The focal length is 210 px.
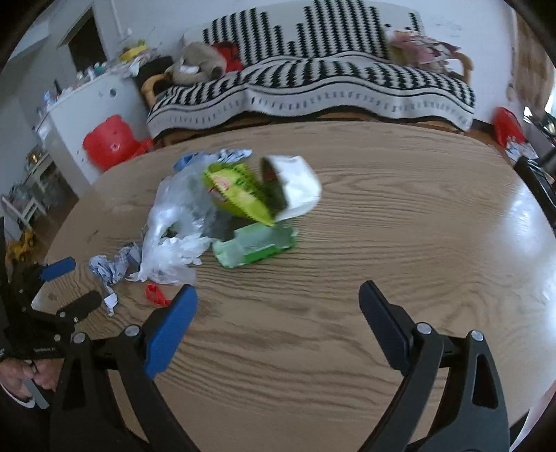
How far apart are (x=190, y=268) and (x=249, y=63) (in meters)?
1.343

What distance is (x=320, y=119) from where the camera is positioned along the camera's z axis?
78.4cm

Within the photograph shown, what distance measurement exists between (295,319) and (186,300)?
10.4 cm

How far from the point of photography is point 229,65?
37.23 inches

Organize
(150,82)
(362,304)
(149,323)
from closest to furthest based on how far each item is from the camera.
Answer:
1. (149,323)
2. (362,304)
3. (150,82)

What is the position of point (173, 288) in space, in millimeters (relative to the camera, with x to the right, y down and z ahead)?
(-115, 67, 208)

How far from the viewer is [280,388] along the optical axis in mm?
133

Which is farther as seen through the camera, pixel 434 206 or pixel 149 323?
pixel 434 206

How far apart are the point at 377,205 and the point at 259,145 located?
235mm

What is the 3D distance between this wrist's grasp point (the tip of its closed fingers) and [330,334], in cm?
7.0

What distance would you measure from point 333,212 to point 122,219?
1.166 ft

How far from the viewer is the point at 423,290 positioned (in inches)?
6.24

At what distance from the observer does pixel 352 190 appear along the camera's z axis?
0.830 feet

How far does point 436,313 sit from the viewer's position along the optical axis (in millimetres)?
141

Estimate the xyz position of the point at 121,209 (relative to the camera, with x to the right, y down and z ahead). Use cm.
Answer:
(-31.3, -3.7, 33.8)

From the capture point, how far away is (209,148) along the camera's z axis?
1.307 feet

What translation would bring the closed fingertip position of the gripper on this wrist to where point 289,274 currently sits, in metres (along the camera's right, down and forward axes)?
(0.010, 0.007, 0.069)

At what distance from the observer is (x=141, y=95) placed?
121.4cm

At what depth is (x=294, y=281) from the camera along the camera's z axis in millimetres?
192

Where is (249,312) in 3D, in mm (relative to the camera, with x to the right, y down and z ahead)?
(-26, 76, 180)

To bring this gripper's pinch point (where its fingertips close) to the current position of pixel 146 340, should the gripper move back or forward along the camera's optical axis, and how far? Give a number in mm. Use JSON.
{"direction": "back", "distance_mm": 68}

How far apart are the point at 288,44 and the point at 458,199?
1.290 meters

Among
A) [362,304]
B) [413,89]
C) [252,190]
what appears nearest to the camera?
[362,304]

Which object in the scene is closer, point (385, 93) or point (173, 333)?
point (173, 333)

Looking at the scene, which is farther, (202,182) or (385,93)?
(385,93)

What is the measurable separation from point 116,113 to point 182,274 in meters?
1.602

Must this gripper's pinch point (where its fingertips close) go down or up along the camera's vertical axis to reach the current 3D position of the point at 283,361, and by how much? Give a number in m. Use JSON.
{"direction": "down", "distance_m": 0.071}
